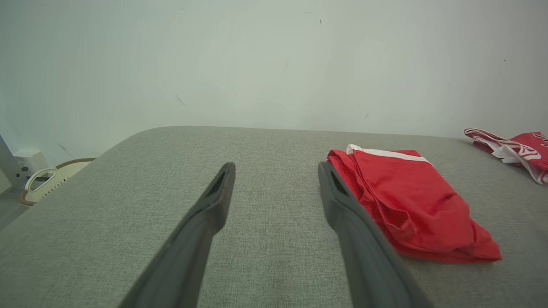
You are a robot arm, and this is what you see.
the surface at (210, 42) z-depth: 52.6 cm.
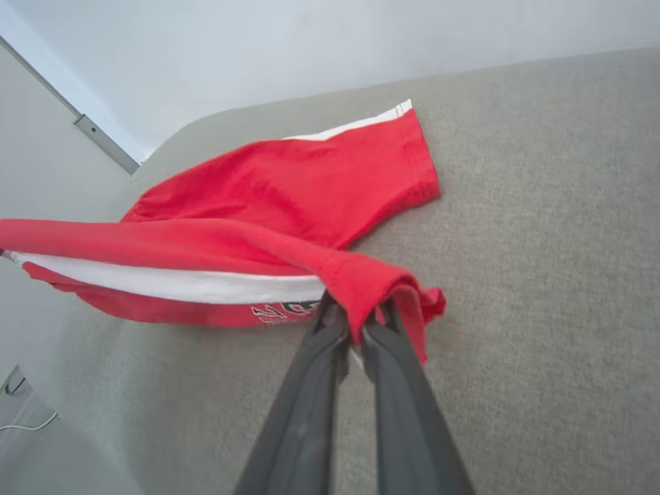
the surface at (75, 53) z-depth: 85.5 cm.
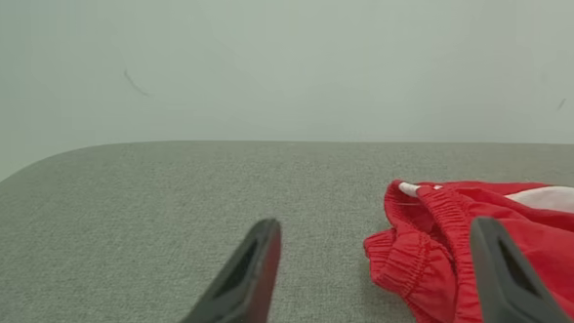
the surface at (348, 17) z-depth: 56.4 cm.
